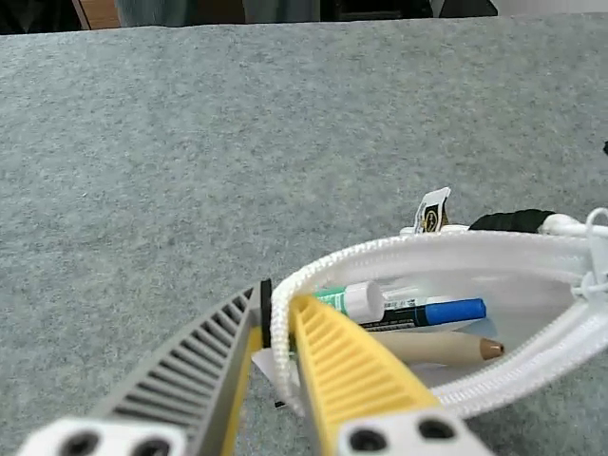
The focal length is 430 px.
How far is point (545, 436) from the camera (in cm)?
28.3
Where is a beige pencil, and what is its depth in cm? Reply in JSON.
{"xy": [446, 350], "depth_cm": 14.9}
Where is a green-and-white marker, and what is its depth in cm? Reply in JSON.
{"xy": [347, 299], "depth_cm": 14.4}
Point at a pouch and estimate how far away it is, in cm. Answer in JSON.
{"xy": [427, 250], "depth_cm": 14.2}
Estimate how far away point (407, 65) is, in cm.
48.5
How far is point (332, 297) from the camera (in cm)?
14.4
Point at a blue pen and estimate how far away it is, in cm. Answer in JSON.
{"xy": [436, 311], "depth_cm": 15.4}
